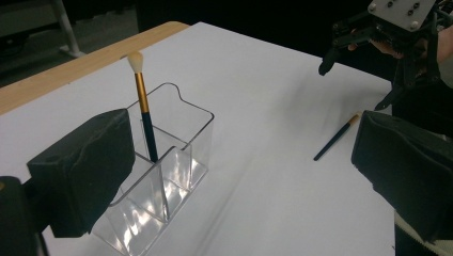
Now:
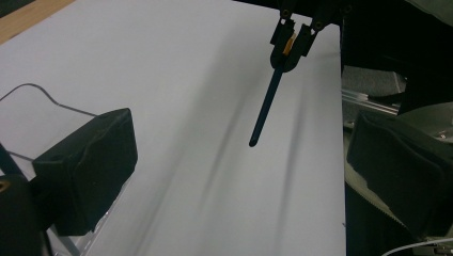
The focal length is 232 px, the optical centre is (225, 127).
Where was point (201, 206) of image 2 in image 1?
[265, 203]
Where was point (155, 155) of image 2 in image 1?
[228, 157]
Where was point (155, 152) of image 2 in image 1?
[228, 155]
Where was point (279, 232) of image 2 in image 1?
[332, 239]
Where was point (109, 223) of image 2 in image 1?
[191, 200]
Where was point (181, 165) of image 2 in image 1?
[249, 169]
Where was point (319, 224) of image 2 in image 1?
[370, 241]
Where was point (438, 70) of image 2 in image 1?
out of view
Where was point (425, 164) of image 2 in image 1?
on the gripper
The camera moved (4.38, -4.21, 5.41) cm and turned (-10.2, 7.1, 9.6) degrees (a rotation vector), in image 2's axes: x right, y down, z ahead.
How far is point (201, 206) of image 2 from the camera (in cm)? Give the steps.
Same point in image 1: (265, 203)
Lens distortion: small
With the camera's turn undone = (265, 203) rotated by (10.2, -7.1, -9.6) degrees = (243, 154)
Disparity in y = 154 - 206 = -52 px
Pixels from centre = 154 - 127 = 27 px
Depth = (focal length * move down - pixels from centre * move ahead) / disparity = (232 * (-4.21) - 27 * 5.41) / (-52) = (-976.72 - 146.07) / (-52) = -1122.79 / (-52) = 21.6 cm
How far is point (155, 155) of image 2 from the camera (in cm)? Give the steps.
Same point in image 1: (228, 157)
Lens distortion: small
With the camera's turn undone = (228, 157) rotated by (10.2, -7.1, -9.6) degrees = (201, 117)
Disparity in x = 201 - 155 = 46 px
Pixels from centre = 201 - 225 = -24 px
Depth = (focal length * move right - pixels from centre * move ahead) / disparity = (232 * 4.38 - (-24) * 5.41) / 46 = (1016.16 - (-129.84)) / 46 = 1146 / 46 = 24.9 cm
